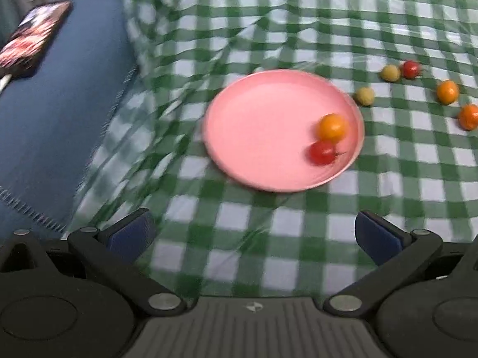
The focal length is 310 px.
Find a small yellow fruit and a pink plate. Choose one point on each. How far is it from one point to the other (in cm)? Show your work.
Small yellow fruit: at (365, 97), depth ~ 42.2 cm
Pink plate: at (259, 124), depth ~ 40.7 cm
Difference across the image ~ 15.8 cm
Depth difference = 42.2 - 40.7 = 1.5 cm
Total distance = sqrt(difference across the image**2 + depth difference**2) = sqrt(15.8**2 + 1.5**2) = 15.9 cm
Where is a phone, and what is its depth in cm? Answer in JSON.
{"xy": [19, 59], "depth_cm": 27.1}
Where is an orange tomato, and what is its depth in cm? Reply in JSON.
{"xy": [471, 115], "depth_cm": 36.9}
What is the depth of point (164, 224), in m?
0.324
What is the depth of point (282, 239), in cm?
31.3
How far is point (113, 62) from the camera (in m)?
0.388
